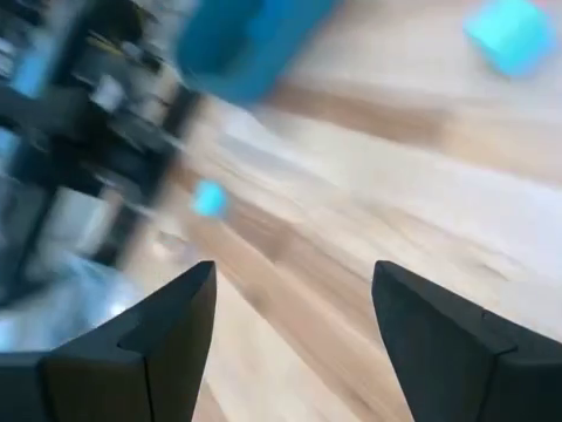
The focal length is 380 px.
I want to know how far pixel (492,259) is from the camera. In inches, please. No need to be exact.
9 inches from the camera.
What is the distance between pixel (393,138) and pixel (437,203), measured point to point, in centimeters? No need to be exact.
Estimated: 7 centimeters.
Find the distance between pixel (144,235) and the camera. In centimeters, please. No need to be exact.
54 centimeters, roughly.
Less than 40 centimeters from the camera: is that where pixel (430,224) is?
yes
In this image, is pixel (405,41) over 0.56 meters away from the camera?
no
